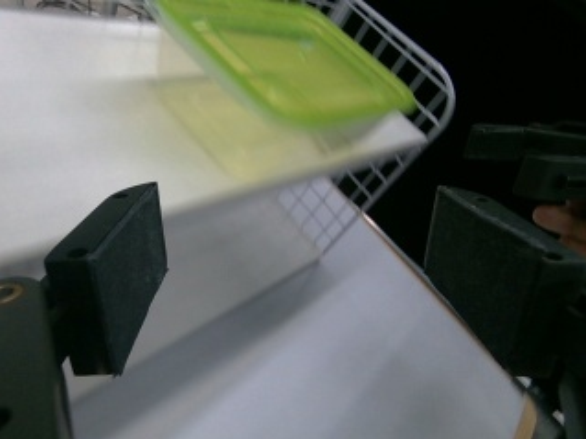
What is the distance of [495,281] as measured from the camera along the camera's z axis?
8.5cm

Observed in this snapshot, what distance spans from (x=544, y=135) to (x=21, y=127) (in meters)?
0.338

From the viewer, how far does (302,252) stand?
47.5 cm

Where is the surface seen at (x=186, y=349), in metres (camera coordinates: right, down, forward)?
(-0.093, 0.114, 0.340)

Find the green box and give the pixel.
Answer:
(283, 59)

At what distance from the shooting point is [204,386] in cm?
33.0

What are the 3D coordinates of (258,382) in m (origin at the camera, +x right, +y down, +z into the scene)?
(-0.032, 0.148, 0.358)

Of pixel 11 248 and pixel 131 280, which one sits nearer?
pixel 131 280

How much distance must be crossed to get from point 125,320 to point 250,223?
0.380 meters

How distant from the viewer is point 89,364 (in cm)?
7.6

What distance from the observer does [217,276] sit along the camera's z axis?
392 millimetres

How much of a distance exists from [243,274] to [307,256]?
97 millimetres

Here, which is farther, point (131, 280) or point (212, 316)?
point (212, 316)

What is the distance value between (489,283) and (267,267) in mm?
355

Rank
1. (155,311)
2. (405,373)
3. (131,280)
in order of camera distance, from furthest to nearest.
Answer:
1. (405,373)
2. (155,311)
3. (131,280)

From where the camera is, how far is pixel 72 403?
271 millimetres

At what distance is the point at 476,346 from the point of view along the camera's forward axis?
0.559 metres

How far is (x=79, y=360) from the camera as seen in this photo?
0.248 feet
